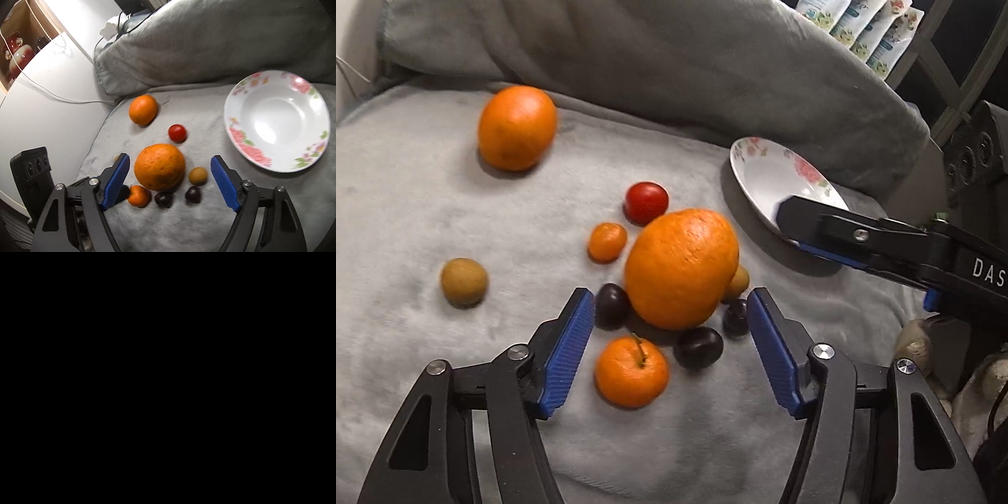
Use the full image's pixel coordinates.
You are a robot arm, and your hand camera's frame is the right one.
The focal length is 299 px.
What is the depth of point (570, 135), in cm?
26.2
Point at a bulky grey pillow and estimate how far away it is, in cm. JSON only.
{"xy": [629, 13], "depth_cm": 22.8}
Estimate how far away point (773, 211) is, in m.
0.304
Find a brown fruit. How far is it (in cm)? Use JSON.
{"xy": [464, 282], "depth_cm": 12.6}
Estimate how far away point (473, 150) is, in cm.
20.5
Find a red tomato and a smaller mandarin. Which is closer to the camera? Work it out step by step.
Red tomato: pixel (646, 201), depth ≈ 21.6 cm
Smaller mandarin: pixel (608, 241), depth ≈ 18.6 cm
Comparison: 18.6 < 21.6
Answer: smaller mandarin
